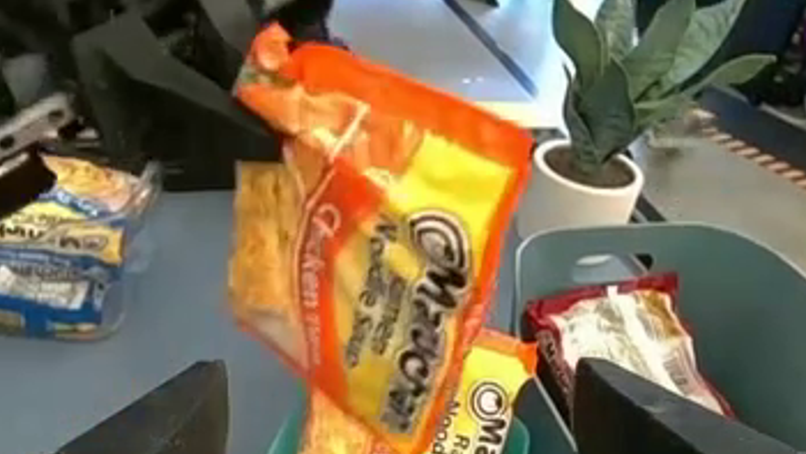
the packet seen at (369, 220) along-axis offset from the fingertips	13.2 cm
